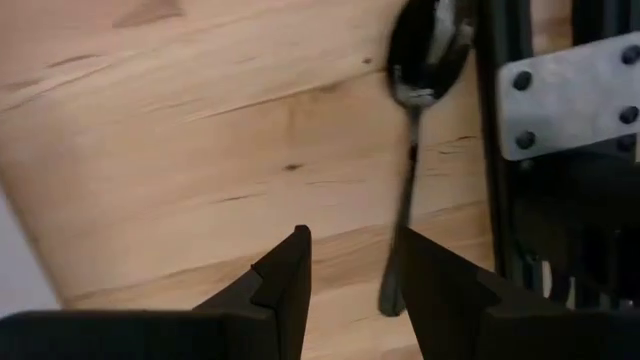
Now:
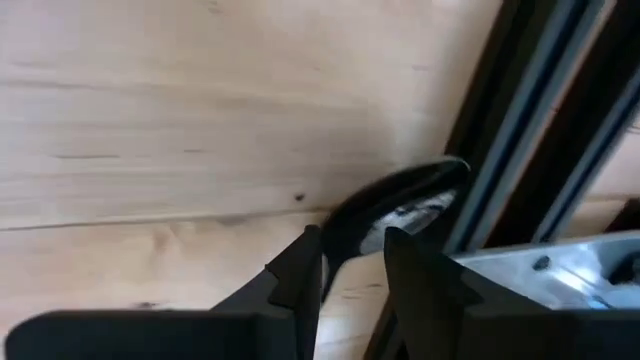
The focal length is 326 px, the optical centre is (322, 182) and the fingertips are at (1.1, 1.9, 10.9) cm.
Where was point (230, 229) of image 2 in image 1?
[329, 96]
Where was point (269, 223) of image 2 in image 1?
[352, 87]
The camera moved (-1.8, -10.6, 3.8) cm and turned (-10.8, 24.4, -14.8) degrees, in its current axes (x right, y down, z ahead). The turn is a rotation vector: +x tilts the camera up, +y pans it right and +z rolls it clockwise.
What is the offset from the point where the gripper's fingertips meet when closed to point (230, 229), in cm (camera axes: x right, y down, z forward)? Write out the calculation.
Match in image 1: (329, 96)
Lens distortion: small
Without the rotation = (329, 96) rotated by (10.8, -24.4, 14.8) degrees = (214, 2)
Shift in y = 2 − 229 = -227 px
Pixels from centre = 2 − 182 = -180 px
Depth = (focal length × move down − pixels from centre × move ahead) ÷ shift = (326 × (-10.6) − (-180) × 3.8) ÷ (-227) = (-3455.6 − (-684)) ÷ (-227) = -2771.6 ÷ (-227) = 12.2 cm
Right of the camera = (x − centre x) × depth ÷ focal length = (230 − 322) × 12.2 ÷ 326 = -3.4 cm
Down from the camera = (y − centre y) × depth ÷ focal length = (229 − 182) × 12.2 ÷ 326 = 1.8 cm
From the fingertips = (right, down, depth) − fingertips = (-3.4, 1.8, 12.2) − (1.1, 1.9, 10.9) = (-4.5, -0.1, 1.3) cm
Would the fingertips close on that exact spot? maybe
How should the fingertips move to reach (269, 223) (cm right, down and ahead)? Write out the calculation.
Match in image 1: (352, 87)
Lens distortion: small
Without the rotation = (352, 87) rotated by (10.8, -24.4, 14.8) degrees = (243, 3)
Shift in y = 3 − 223 = -220 px
Pixels from centre = 3 − 182 = -179 px
Depth = (focal length × move down − pixels from centre × move ahead) ÷ shift = (326 × (-10.6) − (-179) × 3.8) ÷ (-220) = (-3455.6 − (-680.2)) ÷ (-220) = -2775.4 ÷ (-220) = 12.6 cm
Right of the camera = (x − centre x) × depth ÷ focal length = (269 − 322) × 12.6 ÷ 326 = -2.0 cm
Down from the camera = (y − centre y) × depth ÷ focal length = (223 − 182) × 12.6 ÷ 326 = 1.6 cm
From the fingertips = (right, down, depth) − fingertips = (-2.0, 1.6, 12.6) − (1.1, 1.9, 10.9) = (-3.1, -0.3, 1.7) cm
Would the fingertips close on that exact spot? no
